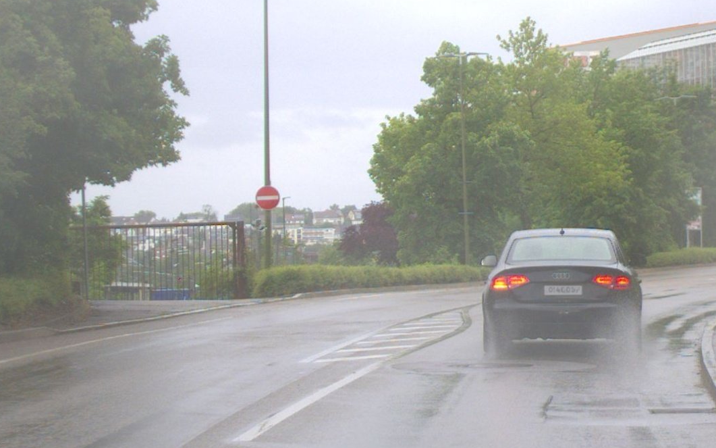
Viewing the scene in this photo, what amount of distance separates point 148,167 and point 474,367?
45.8 feet

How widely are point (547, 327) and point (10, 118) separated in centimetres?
942

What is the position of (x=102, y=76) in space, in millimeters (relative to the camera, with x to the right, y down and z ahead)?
(-3975, -2280, 36286)

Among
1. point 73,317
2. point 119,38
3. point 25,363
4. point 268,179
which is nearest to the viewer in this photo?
point 25,363

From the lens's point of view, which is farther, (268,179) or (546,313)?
(268,179)

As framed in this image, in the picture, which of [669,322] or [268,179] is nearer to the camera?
[669,322]

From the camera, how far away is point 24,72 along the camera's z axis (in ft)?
99.6

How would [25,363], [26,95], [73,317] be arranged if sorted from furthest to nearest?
[73,317] → [26,95] → [25,363]

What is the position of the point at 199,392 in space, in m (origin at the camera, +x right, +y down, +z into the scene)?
(-1.35, 1.42, 19.79)

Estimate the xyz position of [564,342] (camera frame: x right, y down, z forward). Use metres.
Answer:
(2.19, 1.25, 24.45)

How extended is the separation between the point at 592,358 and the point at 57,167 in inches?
594

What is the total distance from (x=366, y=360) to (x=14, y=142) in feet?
28.6

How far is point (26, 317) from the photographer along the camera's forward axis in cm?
2997

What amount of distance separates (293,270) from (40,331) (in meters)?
26.8

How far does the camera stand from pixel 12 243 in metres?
35.3

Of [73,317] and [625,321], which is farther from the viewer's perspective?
[73,317]

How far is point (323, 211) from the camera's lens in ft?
186

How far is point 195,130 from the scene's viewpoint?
38.0 meters

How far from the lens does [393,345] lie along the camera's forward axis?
27557 mm

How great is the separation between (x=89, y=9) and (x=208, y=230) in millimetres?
20989

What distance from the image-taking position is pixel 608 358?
24.2 meters

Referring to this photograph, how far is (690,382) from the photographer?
20.7 m

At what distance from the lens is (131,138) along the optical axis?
35.7 metres
